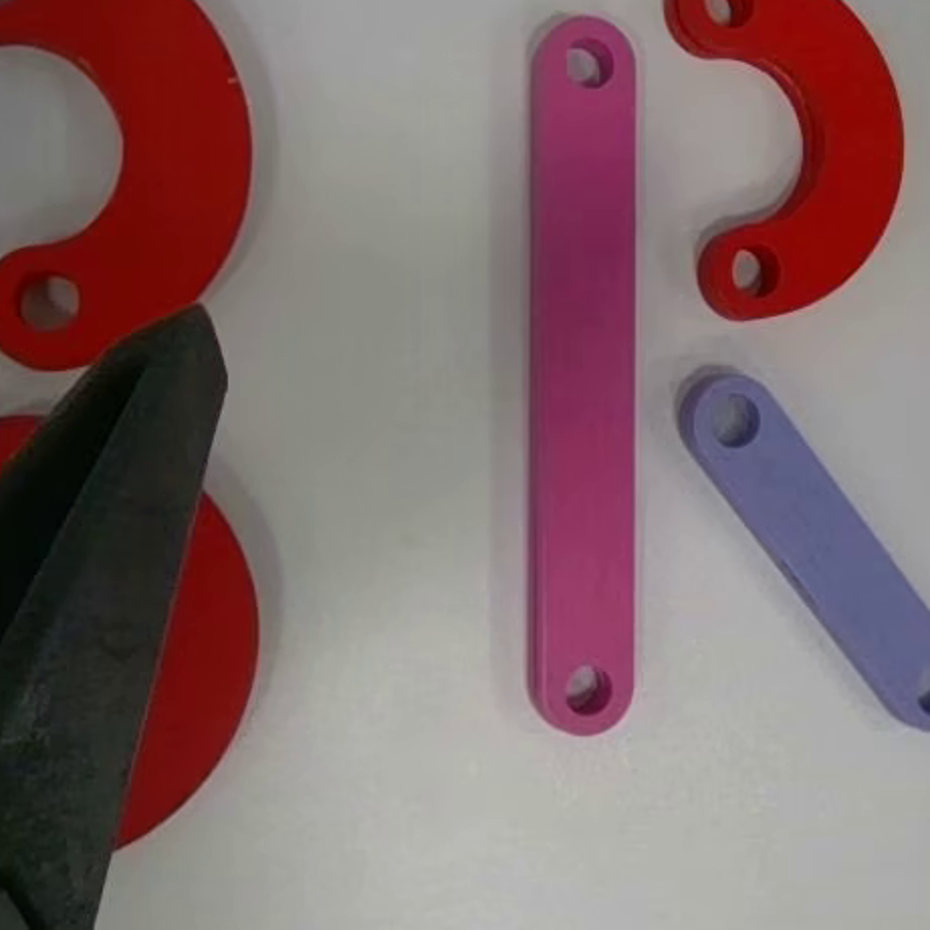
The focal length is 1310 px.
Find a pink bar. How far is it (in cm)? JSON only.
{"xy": [579, 63], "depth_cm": 24.0}
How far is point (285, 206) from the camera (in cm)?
22.3
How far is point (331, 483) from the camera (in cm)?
22.7
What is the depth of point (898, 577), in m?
0.258
